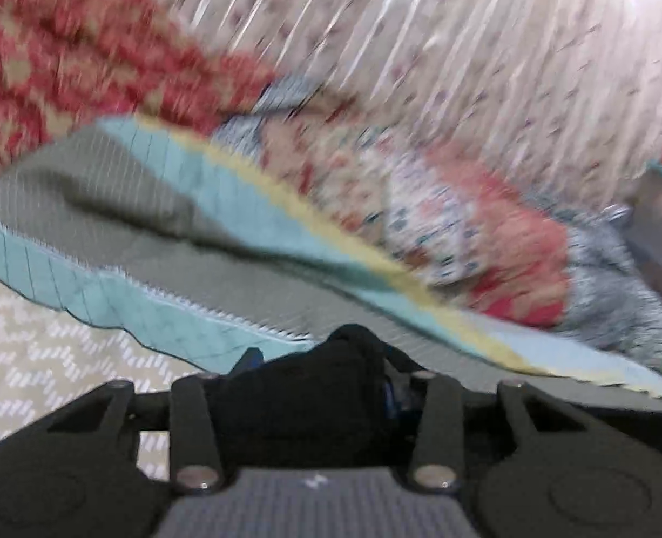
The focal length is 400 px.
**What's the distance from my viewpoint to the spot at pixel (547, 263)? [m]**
0.630 m from the camera.

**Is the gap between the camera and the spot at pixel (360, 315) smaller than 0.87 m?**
Yep.

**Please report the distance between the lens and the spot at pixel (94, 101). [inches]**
It's about 20.5 in away.

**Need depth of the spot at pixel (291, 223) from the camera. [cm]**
Looks like 51.1 cm.

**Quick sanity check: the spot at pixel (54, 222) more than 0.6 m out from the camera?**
Nope.

